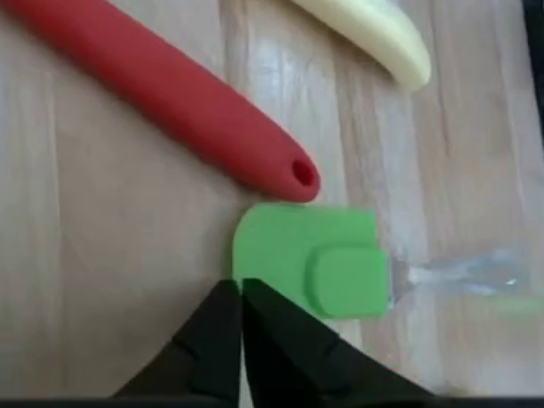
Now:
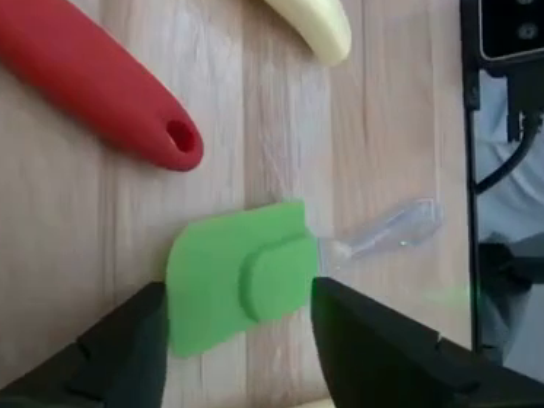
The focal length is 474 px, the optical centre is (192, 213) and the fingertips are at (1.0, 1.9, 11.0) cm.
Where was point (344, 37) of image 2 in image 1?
[424, 66]
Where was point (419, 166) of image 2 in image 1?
[500, 174]
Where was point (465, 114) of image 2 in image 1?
[540, 117]
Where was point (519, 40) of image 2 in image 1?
out of view
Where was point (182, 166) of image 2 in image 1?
[304, 198]
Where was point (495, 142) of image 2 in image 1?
out of view
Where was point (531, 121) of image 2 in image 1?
out of view
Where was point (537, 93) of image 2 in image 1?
out of view
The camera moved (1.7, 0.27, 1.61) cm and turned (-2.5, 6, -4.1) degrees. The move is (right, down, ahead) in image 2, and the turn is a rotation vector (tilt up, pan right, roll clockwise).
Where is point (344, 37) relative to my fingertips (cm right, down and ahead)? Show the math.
In image 1: (424, 66)
Lens distortion: small
With the camera's turn undone = (424, 66) rotated by (2.5, -6, 4.1) degrees = (378, 65)
Parallax in x = 378 − 344 = 34 px
Pixels from centre = 378 − 192 = 186 px
Depth = (focal length × move right − pixels from centre × move ahead) ÷ parallax = (474 × 1.7 − 186 × 1.61) ÷ 34 = (805.8 − 299.46) ÷ 34 = 506.34 ÷ 34 = 14.9 cm
Right of the camera = (x − centre x) × depth ÷ focal length = (344 − 192) × 14.9 ÷ 474 = 4.8 cm
Down from the camera = (y − centre y) × depth ÷ focal length = (37 − 213) × 14.9 ÷ 474 = -5.5 cm
From the fingertips = (right, down, depth) − fingertips = (4.8, -5.5, 14.9) − (1.0, 1.9, 11.0) = (3.8, -7.4, 3.9) cm
Between the fingers? no
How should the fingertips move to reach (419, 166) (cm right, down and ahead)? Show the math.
In image 1: (500, 174)
Lens distortion: small, but the shift is too small to rely on once the turn is undone
Depth ≈ 20.4 cm
Right of the camera = (x − centre x) × depth ÷ focal length = (419 − 192) × 20.4 ÷ 474 = 9.8 cm
Down from the camera = (y − centre y) × depth ÷ focal length = (166 − 213) × 20.4 ÷ 474 = -2.0 cm
From the fingertips = (right, down, depth) − fingertips = (9.8, -2.0, 20.4) − (1.0, 1.9, 11.0) = (8.8, -3.9, 9.4) cm
Between the fingers? no
